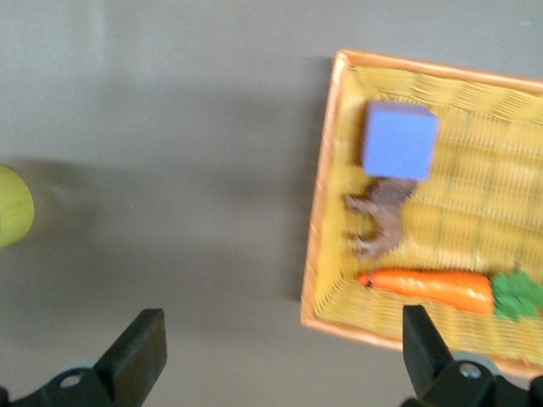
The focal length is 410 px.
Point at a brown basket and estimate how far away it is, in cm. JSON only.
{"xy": [522, 148], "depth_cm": 42.2}
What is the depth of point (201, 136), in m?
0.462
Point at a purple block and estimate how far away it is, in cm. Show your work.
Position in the image: (401, 129)
Opposite edges: (363, 137), (434, 144)
Size in pixels = √((434 − 363)² + (144 − 137)²) = 71 px
Actual size ≈ 6.4 cm
Depth = focal length × actual size / size in pixels = 410 × 6.4 / 71 = 37.0 cm
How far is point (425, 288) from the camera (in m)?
0.437
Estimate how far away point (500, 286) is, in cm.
42.3
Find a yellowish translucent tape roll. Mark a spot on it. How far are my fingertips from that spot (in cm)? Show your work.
Where the fingertips would meet: pixel (286, 312), depth ≈ 16.4 cm
Yellowish translucent tape roll: pixel (4, 211), depth ≈ 46.0 cm
Ahead = object depth − fingertip depth = 46.0 − 16.4 = 29.6 cm
Right of the fingertips ≈ -34.4 cm
Down from the fingertips ≈ -0.7 cm
Total distance = √(ahead² + right² + down²) = √(29.6² + (-34.4)² + (-0.7)²) = 45.4 cm
